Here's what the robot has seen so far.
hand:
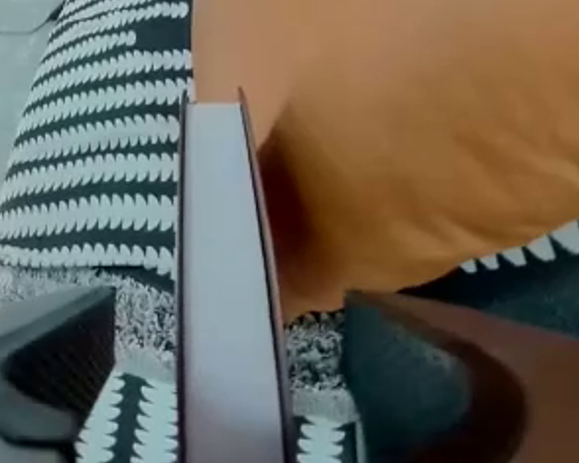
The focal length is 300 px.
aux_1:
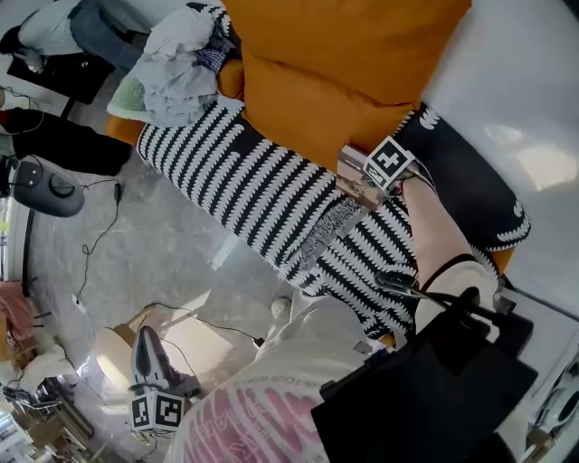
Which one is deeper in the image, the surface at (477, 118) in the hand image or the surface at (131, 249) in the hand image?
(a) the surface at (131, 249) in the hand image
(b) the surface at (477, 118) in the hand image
a

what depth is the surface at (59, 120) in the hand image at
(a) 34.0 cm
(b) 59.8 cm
a

